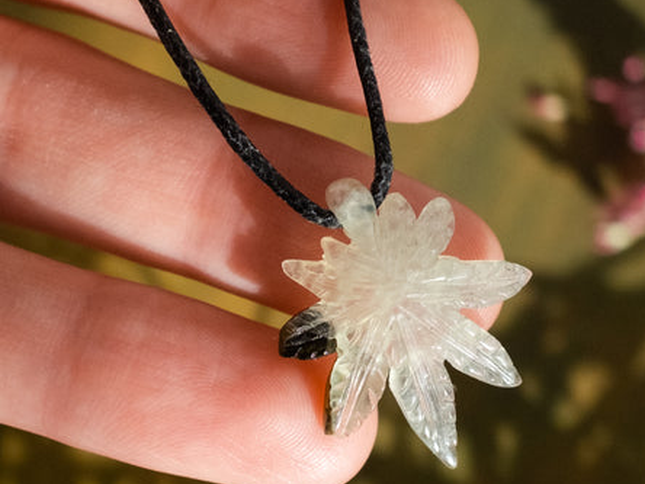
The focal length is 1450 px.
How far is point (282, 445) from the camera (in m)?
0.148
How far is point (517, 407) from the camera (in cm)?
18.0
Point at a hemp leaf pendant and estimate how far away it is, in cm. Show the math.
Pixel: (397, 316)
Endpoints: (350, 179), (452, 467)
Span in pixels = √((452 - 350)² + (467 - 179)²) = 306 px
True span ≈ 3.1 cm
Depth = focal length × true span / span in pixels = 1450 × 3.1 / 306 = 14.7 cm
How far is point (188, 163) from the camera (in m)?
0.161
